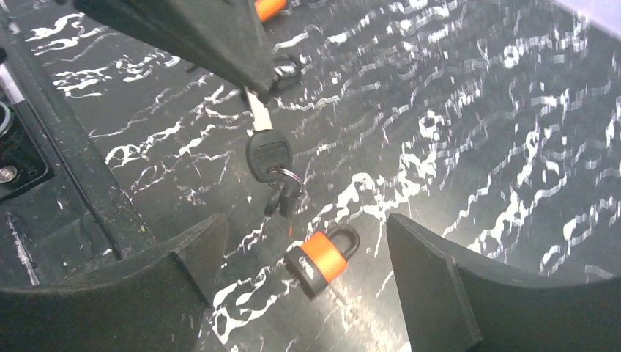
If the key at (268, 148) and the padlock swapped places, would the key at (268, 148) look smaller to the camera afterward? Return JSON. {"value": "yes"}
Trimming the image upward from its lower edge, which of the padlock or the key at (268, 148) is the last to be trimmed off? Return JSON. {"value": "the key"}
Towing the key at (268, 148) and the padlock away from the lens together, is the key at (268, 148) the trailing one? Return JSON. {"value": "yes"}
